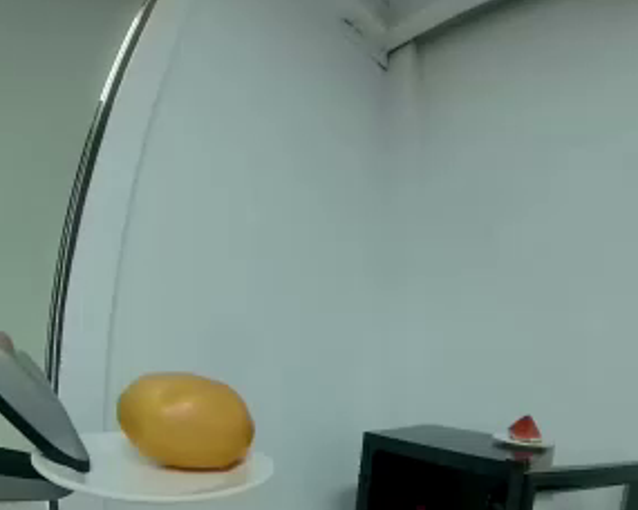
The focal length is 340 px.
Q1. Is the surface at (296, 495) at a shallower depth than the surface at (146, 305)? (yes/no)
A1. no

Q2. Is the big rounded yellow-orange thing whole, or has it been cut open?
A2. It looks whole and uncut.

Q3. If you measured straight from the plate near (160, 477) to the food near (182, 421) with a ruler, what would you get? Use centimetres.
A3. about 3.8 cm

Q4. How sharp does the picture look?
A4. A bit soft and grainy

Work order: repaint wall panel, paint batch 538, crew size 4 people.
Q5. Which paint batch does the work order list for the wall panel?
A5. Batch 538

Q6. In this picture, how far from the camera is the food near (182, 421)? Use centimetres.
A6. about 16.9 cm

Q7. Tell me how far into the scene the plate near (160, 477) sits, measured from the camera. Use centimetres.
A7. about 15.6 cm

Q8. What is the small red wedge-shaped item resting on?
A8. A small white plate

